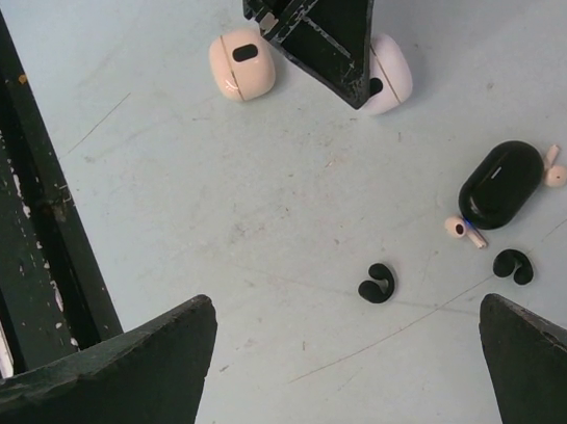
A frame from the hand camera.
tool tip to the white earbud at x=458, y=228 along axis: 12.3 cm
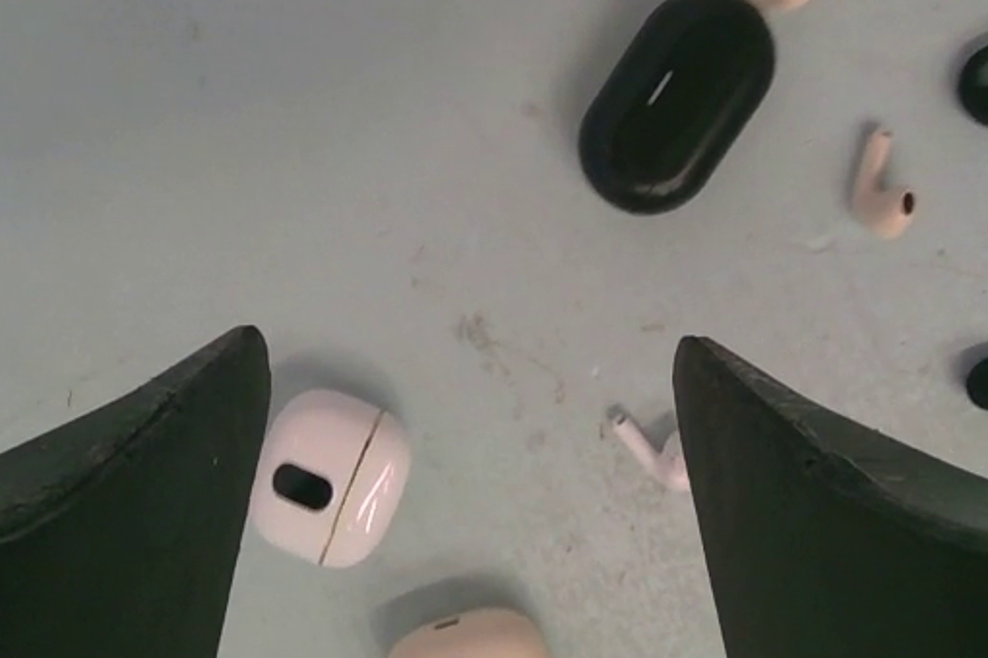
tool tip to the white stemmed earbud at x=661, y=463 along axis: 3.3 cm
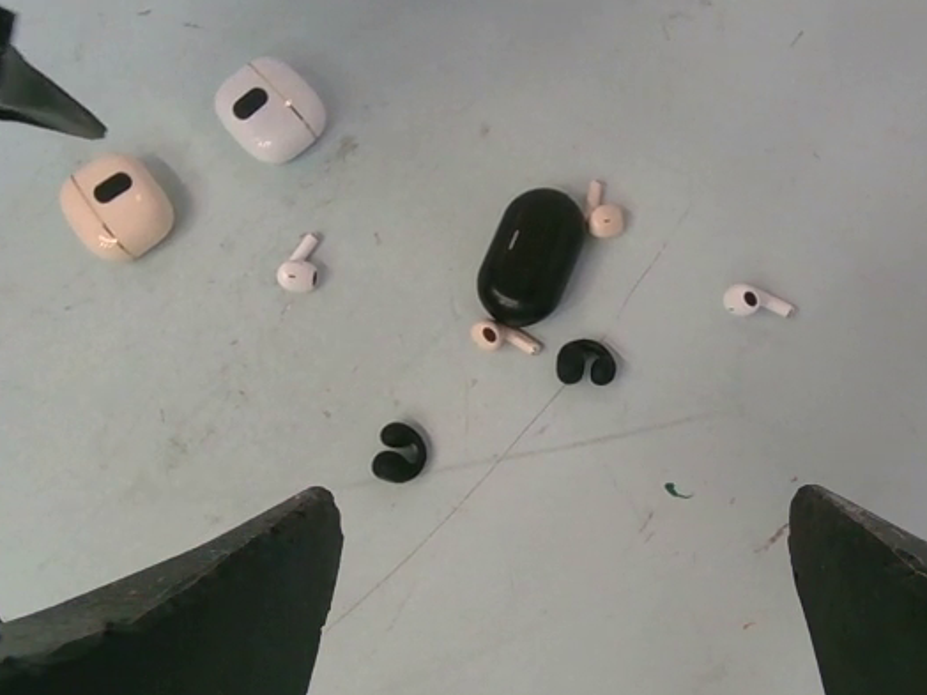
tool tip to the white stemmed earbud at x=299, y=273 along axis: 19.6 cm
